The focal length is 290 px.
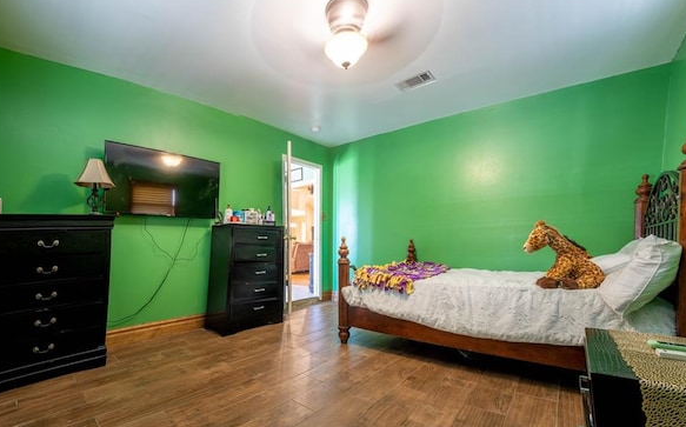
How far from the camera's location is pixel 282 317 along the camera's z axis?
3289 mm

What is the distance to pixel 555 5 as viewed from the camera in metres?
1.83

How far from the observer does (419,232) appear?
12.3 feet

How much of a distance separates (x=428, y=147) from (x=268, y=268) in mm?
2490

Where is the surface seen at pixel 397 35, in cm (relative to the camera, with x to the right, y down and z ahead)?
(39, -128, 209)

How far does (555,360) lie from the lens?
1730mm

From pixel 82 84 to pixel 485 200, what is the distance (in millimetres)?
4060

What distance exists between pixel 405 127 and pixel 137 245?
134 inches

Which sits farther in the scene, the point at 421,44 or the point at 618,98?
the point at 618,98

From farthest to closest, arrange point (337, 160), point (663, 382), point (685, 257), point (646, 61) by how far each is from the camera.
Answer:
1. point (337, 160)
2. point (646, 61)
3. point (685, 257)
4. point (663, 382)

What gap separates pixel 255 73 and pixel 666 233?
10.5 ft

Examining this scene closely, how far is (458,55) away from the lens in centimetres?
235

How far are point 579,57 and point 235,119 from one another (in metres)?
3.40

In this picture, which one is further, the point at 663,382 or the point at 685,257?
the point at 685,257

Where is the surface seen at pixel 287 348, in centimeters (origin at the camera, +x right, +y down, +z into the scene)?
(-48, 117, 244)

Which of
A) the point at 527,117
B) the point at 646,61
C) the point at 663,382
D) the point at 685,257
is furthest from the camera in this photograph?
the point at 527,117

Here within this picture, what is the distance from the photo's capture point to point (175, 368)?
2.04m

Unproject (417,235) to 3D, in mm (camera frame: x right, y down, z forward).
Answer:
(973, 299, 3767)

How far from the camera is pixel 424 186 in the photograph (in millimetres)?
3739

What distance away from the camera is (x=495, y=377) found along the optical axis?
195 cm

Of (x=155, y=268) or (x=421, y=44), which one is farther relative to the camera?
(x=155, y=268)

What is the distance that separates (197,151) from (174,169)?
0.36 m

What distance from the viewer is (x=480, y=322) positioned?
6.33 feet
